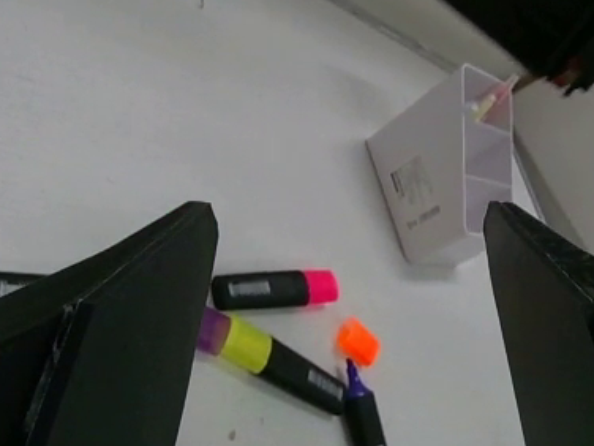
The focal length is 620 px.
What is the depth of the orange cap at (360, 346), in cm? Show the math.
True span ≈ 3.4 cm
Endpoints: (341, 327), (373, 360)
Span in the image = √((373 - 341)² + (360 - 327)²) = 46 px
Distance = focal length · true span / span in the image = 620 · 3.4 / 46 = 45.8 cm
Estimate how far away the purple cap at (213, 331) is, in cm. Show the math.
True span ≈ 2.5 cm
Endpoints: (208, 353), (219, 312)
Span in the image = √((219 - 208)² + (353 - 312)²) = 42 px
Distance = focal length · true span / span in the image = 620 · 2.5 / 42 = 36.9 cm
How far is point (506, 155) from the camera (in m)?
0.634
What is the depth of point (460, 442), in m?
0.507
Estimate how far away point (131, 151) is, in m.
0.415
